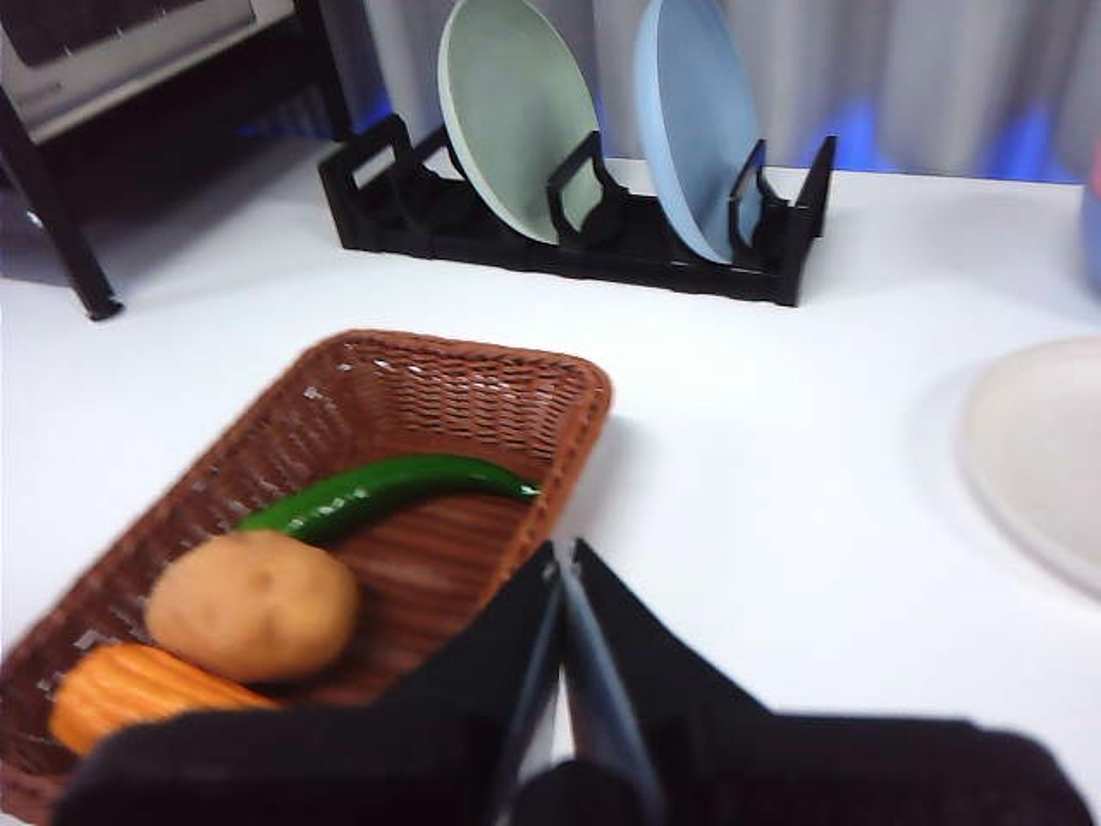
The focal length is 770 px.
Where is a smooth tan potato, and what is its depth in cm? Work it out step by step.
Position in the image: (252, 603)
Endpoints: (165, 570), (346, 642)
Size in pixels = √((346 - 165)² + (642 - 570)²) = 195 px
Physical size ≈ 8.5 cm
Distance from the camera = focal length × physical size / size in pixels = 770 × 8.5 / 195 = 33.6 cm
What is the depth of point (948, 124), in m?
0.697
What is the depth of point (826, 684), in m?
0.350
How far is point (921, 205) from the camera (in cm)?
67.3
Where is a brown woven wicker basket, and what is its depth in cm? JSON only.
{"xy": [422, 572], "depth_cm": 40.1}
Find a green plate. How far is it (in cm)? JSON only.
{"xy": [518, 112], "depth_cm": 64.3}
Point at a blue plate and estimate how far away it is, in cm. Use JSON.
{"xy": [697, 121], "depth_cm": 60.1}
